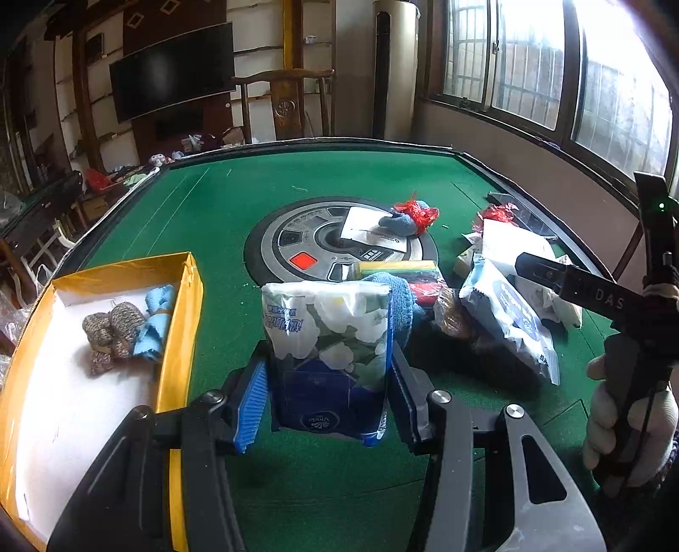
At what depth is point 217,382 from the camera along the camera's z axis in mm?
177

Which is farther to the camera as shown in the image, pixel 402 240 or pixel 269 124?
pixel 269 124

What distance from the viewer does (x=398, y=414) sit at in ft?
0.265

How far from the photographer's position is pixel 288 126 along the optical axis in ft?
3.356

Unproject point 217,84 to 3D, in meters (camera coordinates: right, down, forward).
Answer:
(-0.928, -1.659, 1.624)

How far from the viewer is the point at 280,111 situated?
985 millimetres

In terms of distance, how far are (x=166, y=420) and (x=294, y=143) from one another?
68.6 centimetres

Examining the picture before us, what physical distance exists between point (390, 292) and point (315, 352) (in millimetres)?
37

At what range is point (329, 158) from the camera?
1.803 ft

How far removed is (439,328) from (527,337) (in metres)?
0.080

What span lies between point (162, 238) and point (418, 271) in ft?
1.105

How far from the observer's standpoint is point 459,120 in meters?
1.365

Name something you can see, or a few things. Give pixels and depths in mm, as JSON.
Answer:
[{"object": "light blue cloth", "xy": [157, 319], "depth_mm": 172}, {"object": "green table", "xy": [212, 221], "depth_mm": 348}, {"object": "tissue pack", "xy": [329, 340], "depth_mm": 99}, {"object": "yellow box", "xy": [183, 323], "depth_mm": 183}]

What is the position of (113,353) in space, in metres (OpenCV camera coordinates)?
(-0.177, 0.061, 0.158)

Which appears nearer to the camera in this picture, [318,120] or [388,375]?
[388,375]

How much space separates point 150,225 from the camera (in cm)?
35.0

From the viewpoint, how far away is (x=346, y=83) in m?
1.727
